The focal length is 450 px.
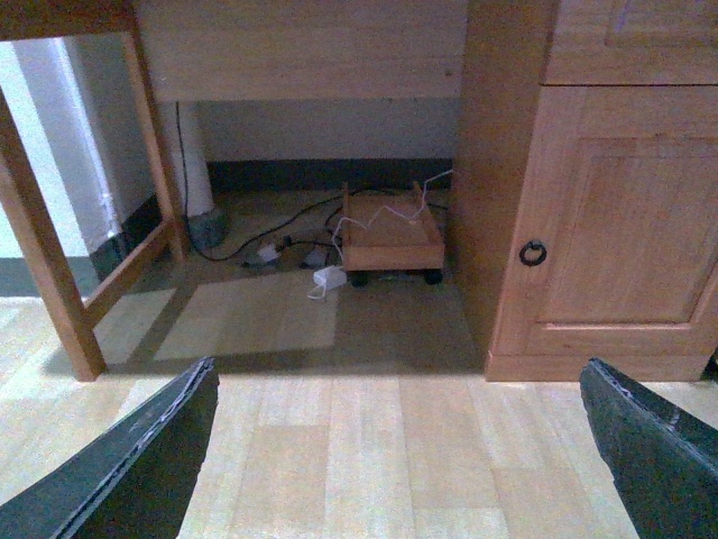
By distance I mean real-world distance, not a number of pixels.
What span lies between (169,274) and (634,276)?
1078 mm

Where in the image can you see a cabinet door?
[611,215]

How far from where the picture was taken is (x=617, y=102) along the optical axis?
0.600 metres

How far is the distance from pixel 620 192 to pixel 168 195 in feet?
3.336

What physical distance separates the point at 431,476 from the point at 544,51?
626mm

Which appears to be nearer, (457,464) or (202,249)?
(457,464)

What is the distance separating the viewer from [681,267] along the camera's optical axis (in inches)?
28.49

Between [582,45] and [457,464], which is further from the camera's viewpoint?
[457,464]

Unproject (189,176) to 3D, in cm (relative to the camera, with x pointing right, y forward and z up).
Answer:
(-48.2, 126.1, 27.7)

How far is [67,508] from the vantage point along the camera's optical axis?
6.0 centimetres

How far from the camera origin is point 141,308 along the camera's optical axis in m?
1.072

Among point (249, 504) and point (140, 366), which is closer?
point (249, 504)

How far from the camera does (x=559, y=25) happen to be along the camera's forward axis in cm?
54.8

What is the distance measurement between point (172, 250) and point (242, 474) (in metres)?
0.751

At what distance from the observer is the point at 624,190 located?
2.186ft

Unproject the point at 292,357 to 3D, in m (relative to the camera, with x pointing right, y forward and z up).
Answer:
(-0.138, 0.921, -0.171)

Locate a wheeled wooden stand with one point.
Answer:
(389, 240)

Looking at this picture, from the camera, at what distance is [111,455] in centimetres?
6.9

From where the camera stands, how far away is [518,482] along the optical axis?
2.211 feet
